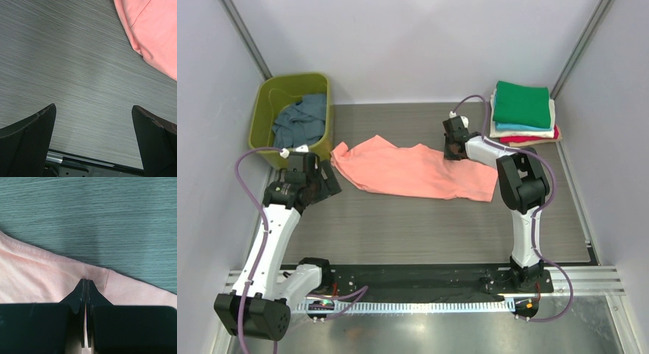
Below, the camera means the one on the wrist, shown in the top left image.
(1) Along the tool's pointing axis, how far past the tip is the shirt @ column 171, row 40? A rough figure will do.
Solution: 19 cm
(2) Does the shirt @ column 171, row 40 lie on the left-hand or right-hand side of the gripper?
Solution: Right
